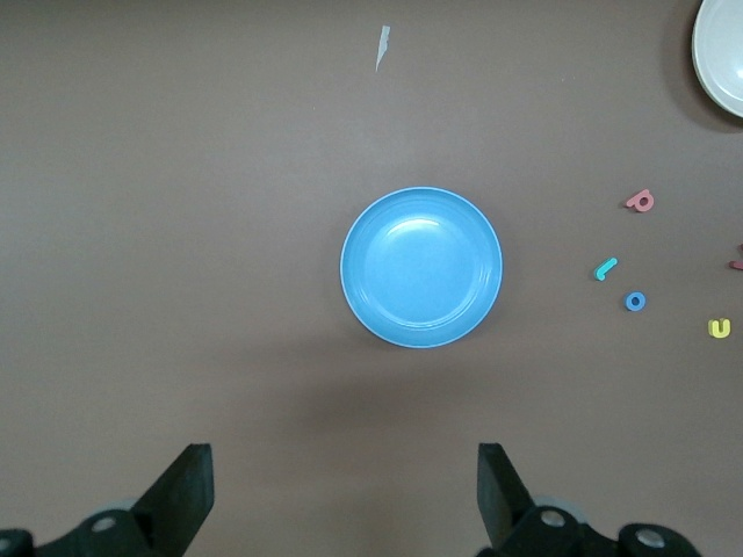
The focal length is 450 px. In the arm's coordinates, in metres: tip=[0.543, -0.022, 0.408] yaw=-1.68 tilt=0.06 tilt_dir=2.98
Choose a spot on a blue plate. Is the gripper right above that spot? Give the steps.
Blue plate: pixel (422, 260)
Where the gripper would land: (367, 287)
Offset right in the picture ≈ 0.069 m
Offset up in the picture ≈ 0.031 m
Picture right, in the arm's axes = (cos(yaw), sin(yaw)) = (cos(-1.68), sin(-1.68)) = (-0.109, -0.994)
Picture up, in the arm's axes = (-sin(yaw), cos(yaw)) = (0.994, -0.109)
Move = offset right * picture right + offset up * picture up = 0.069 * (-0.109, -0.994) + 0.031 * (0.994, -0.109) = (0.023, -0.072) m
New position = tip + move = (0.543, -0.022) + (0.023, -0.072) = (0.566, -0.094) m
Distance to move = sqrt(0.023^2 + (-0.072)^2) = 0.076 m
Lined up (within 0.02 m)? 0.076 >= 0.02, so no
